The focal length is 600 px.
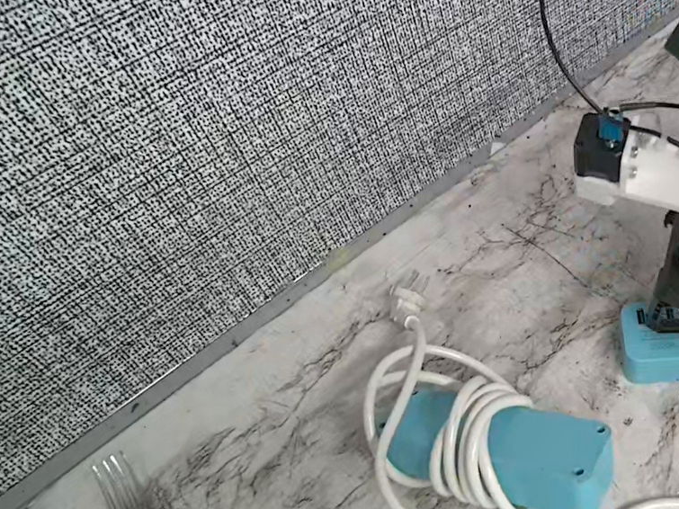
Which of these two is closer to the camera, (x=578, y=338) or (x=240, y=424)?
(x=578, y=338)

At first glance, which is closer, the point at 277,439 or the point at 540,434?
the point at 540,434

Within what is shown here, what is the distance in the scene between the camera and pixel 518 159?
0.577 meters

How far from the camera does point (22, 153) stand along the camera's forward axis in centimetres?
45.5

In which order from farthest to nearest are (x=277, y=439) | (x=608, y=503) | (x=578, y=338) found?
(x=277, y=439) > (x=578, y=338) > (x=608, y=503)

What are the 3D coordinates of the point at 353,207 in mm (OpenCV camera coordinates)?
(19, -42, 593)

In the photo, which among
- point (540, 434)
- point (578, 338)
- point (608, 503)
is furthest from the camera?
point (578, 338)

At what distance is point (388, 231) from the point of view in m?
0.589

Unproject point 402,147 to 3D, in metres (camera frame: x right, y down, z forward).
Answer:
(0.065, -0.096, 0.587)

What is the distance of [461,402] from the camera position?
370 mm

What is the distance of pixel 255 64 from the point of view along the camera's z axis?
49.3cm

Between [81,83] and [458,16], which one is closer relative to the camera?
[81,83]

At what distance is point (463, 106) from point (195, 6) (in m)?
0.261

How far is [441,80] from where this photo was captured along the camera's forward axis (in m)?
0.573

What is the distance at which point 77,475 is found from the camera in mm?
519

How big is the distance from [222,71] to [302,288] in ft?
0.627

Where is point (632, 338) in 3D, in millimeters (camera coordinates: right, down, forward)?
(206, 56, 390)

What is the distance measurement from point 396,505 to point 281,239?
273 mm

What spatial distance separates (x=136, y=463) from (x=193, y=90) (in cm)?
26.1

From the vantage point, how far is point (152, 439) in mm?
514

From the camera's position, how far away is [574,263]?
1.586 feet

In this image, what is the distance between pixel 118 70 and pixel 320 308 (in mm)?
219

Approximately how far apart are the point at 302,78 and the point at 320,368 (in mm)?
219
